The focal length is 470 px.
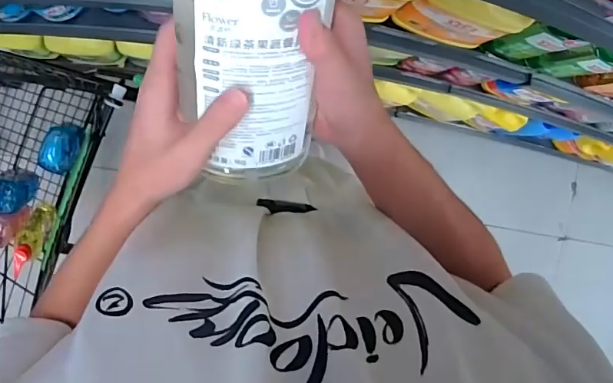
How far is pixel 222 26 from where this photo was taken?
243mm

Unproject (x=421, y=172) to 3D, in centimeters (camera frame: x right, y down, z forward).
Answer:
(9.0, -1.5, 36.2)

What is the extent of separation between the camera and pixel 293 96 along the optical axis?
0.29 m

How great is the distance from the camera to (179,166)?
0.29 m

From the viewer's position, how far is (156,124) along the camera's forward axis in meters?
0.30

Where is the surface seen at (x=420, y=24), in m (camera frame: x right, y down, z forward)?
(0.161, -0.228, 0.609)

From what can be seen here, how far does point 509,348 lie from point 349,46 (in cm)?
20.6

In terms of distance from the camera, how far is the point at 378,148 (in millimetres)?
339

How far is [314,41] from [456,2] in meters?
0.35

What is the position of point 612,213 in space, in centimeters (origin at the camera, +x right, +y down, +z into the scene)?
(131.2, 8.0, 169.8)

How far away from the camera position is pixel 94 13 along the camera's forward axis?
85.8cm

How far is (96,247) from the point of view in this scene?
12.96 inches

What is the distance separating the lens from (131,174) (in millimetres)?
306

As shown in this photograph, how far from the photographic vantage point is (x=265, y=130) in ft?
1.00
